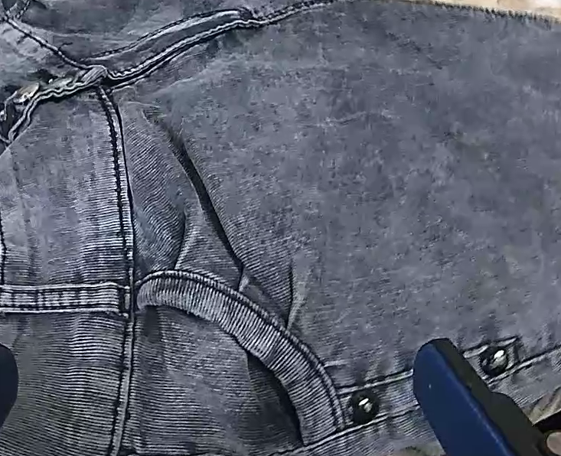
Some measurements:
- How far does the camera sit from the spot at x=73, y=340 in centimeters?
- 15.5 cm, roughly.
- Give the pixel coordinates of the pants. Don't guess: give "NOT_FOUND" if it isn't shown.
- x=314, y=181
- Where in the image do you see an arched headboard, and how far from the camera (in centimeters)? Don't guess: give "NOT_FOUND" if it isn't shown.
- NOT_FOUND
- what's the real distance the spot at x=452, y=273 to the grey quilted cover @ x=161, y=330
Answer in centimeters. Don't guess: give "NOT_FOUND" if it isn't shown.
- NOT_FOUND
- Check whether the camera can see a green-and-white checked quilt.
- no
